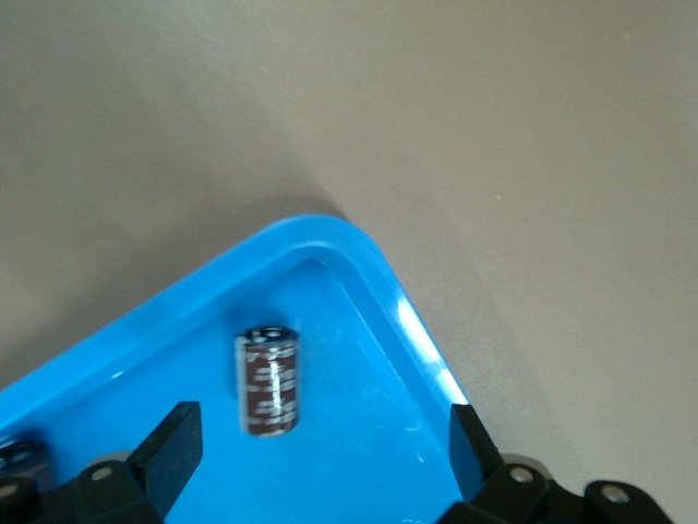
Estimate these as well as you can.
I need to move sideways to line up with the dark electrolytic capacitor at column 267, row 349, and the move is 2.8cm to the left.
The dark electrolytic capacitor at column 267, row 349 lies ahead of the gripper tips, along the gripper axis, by 2.9cm.
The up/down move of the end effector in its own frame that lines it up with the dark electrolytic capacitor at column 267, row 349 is 2.2cm up.
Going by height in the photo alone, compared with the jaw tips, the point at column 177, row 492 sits lower.
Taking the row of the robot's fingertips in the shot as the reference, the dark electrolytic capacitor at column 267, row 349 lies above it.
